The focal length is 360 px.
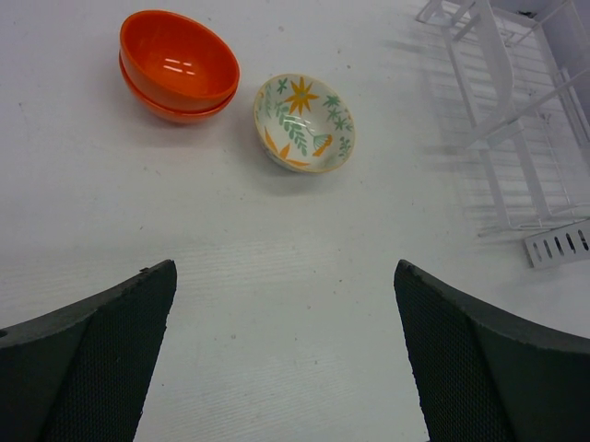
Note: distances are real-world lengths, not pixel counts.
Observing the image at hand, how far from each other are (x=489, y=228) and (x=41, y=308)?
0.558 metres

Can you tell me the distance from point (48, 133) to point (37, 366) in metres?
0.343

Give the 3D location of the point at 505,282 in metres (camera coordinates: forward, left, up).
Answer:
(0.515, -0.296, -0.084)

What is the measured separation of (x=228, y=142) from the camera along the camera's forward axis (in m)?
0.407

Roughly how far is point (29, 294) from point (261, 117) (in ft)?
0.891

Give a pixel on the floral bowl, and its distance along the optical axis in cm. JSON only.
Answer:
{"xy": [304, 122], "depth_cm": 44.2}

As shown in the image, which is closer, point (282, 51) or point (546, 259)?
point (282, 51)

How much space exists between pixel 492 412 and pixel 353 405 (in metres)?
0.335

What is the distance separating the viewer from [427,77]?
1.909 feet

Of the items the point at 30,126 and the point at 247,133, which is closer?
the point at 30,126

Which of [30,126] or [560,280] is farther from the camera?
[560,280]

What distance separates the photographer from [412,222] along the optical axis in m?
0.479

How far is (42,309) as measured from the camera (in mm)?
295

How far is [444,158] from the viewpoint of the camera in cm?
54.2

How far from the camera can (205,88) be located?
37.9 centimetres

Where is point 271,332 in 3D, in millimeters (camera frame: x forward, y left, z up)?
(363, 30, -110)

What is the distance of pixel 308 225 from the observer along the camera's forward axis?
41.6cm

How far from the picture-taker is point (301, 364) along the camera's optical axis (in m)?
0.366
